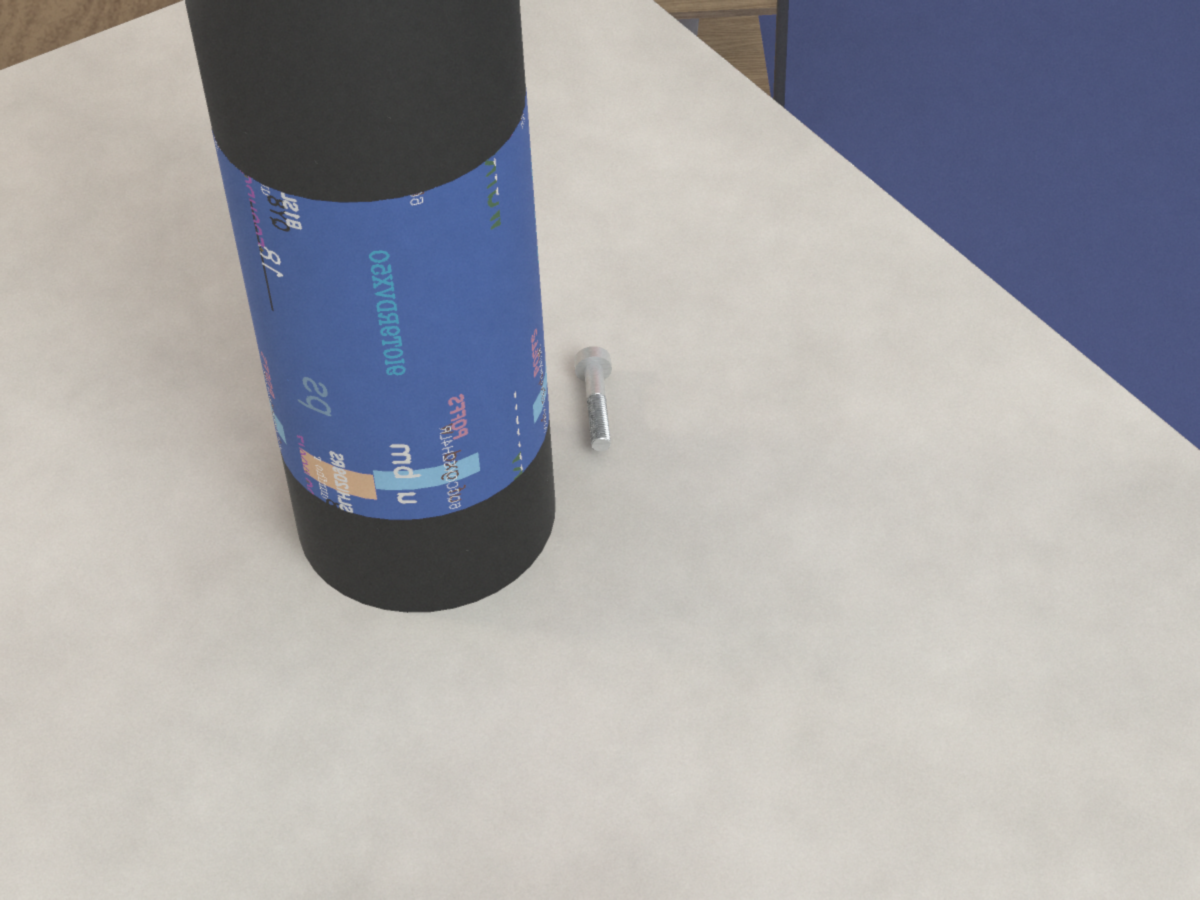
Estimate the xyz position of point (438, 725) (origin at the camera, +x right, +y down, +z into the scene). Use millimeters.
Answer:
(-43, 74, 553)

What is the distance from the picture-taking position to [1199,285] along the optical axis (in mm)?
1873

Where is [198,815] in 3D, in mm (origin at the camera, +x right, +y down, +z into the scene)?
(-105, 95, 536)

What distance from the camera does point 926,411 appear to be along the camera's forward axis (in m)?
0.627

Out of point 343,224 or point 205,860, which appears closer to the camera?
point 343,224

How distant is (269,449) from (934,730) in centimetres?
21.8

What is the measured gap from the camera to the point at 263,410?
63.6 centimetres

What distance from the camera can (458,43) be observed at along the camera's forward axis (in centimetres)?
45.0

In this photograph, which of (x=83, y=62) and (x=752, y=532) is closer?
(x=752, y=532)

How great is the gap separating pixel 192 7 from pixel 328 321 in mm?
83

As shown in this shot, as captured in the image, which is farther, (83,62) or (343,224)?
(83,62)

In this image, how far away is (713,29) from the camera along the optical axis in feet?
7.060

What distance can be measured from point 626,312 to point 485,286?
0.162 meters

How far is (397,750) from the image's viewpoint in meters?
0.548

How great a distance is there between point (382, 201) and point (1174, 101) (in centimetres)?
173.1

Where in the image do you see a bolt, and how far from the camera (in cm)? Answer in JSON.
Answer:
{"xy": [594, 377], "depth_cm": 62.9}

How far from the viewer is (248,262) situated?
50.6 centimetres

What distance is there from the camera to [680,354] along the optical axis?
2.123 feet
